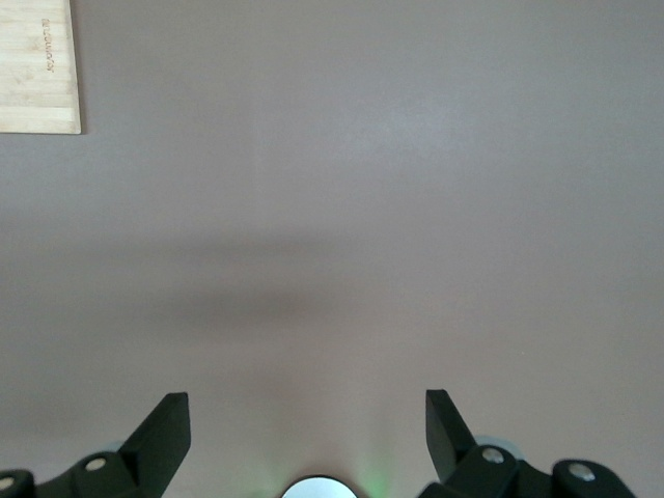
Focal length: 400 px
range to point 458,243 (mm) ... 622
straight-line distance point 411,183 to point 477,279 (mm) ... 186
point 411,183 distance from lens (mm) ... 606
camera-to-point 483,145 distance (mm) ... 594
